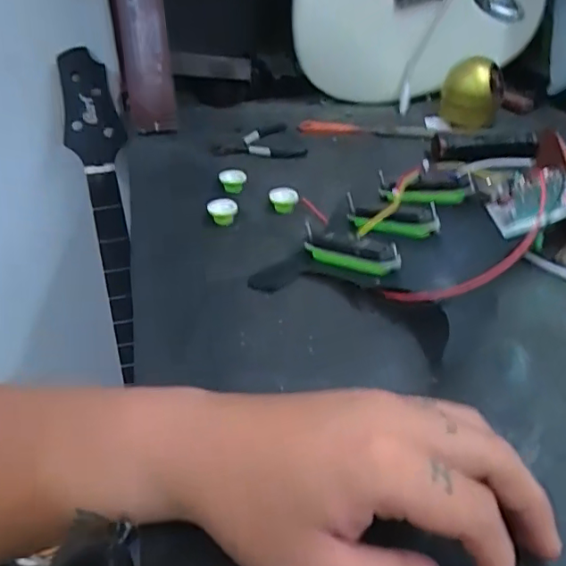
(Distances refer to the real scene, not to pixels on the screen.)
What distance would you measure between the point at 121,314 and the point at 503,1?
66.6 centimetres

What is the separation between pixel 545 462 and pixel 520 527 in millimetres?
66

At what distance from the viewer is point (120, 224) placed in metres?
0.771

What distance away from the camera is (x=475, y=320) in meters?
0.377

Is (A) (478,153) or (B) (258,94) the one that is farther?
(B) (258,94)

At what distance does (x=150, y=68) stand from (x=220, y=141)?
4.29 inches

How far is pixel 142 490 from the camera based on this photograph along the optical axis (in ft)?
0.836

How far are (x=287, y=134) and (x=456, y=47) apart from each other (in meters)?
0.285

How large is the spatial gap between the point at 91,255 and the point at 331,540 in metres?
0.646

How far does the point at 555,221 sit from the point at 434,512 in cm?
29.4

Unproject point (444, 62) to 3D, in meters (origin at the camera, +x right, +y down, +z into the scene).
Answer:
(0.222, -0.303, 0.794)

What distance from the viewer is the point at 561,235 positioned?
455mm

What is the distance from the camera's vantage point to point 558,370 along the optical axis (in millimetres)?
357

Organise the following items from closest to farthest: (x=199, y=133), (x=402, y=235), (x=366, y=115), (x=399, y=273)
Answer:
(x=399, y=273) → (x=402, y=235) → (x=199, y=133) → (x=366, y=115)

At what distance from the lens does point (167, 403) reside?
0.282 metres

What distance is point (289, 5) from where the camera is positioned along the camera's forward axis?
0.704 m

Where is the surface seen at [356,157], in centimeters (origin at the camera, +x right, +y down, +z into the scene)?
(8.5, -14.5, 66.4)

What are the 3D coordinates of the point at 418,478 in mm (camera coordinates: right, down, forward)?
(52, 75, 221)

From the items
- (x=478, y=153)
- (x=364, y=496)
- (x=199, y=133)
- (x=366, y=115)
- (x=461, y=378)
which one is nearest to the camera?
(x=364, y=496)

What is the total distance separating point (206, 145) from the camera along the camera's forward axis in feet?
2.201

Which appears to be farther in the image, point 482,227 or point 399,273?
point 482,227

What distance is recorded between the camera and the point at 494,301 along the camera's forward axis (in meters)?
0.400
